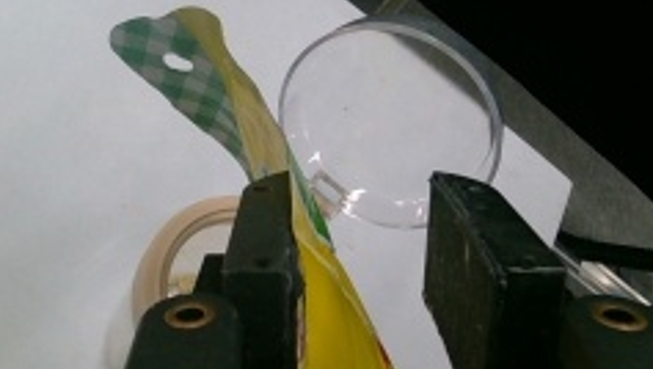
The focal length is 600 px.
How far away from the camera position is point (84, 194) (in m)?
0.302

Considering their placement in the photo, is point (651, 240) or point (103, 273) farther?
point (651, 240)

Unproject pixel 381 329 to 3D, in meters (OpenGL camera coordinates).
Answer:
(0.032, -0.084, -0.343)

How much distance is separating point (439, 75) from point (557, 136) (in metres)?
1.334

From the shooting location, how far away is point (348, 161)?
0.232 metres

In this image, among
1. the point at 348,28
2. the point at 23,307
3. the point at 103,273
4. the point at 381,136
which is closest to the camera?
the point at 348,28

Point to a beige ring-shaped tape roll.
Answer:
(183, 249)

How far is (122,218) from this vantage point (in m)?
0.306

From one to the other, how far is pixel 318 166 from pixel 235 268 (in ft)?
0.508

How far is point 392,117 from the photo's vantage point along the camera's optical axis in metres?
0.219

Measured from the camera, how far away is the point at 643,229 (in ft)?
5.047

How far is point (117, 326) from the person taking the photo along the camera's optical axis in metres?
0.279

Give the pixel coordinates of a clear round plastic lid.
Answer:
[392, 114]

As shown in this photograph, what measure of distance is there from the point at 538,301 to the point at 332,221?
285 millimetres

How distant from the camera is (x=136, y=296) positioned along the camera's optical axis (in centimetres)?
20.4

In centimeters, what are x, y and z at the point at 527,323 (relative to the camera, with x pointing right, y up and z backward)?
(2.7, -1.9, -8.0)

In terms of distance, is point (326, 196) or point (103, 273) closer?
point (326, 196)

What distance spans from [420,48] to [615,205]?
5.070 feet

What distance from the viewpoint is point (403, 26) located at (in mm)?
189
